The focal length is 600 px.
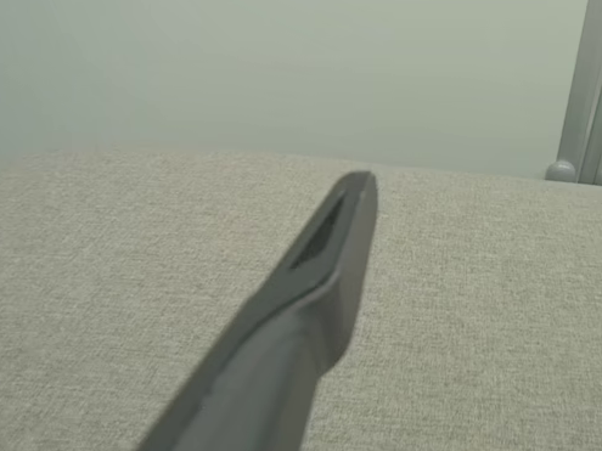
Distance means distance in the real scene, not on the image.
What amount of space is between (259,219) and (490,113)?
1.433ft

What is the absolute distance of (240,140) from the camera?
2.668 feet

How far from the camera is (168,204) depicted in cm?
40.9

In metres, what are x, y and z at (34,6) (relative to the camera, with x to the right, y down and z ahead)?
(-0.307, -0.261, 0.777)

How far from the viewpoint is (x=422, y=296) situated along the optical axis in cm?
31.1

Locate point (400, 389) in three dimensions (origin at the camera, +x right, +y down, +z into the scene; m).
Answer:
(0.043, 0.071, 0.264)

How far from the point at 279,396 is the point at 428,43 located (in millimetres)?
670

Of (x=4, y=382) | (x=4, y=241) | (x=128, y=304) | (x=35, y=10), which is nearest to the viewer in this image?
(x=4, y=382)

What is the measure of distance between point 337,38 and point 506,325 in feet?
1.66

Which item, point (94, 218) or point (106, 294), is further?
point (94, 218)

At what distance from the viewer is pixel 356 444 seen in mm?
244

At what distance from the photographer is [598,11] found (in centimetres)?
61.0

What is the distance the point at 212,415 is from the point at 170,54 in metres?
0.75

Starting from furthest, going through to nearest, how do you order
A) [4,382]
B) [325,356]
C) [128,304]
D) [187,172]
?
[187,172]
[128,304]
[4,382]
[325,356]

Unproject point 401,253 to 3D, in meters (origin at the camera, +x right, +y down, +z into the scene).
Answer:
(0.058, 0.016, 0.344)

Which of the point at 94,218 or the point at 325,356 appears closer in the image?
the point at 325,356

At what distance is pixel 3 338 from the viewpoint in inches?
12.45

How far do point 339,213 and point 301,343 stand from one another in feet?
0.08

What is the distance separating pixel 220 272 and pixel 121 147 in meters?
0.20

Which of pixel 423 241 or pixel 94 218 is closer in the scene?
pixel 423 241

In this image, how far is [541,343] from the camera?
0.28 m

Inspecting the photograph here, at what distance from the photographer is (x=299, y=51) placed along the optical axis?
0.73m

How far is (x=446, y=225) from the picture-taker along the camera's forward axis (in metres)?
0.37
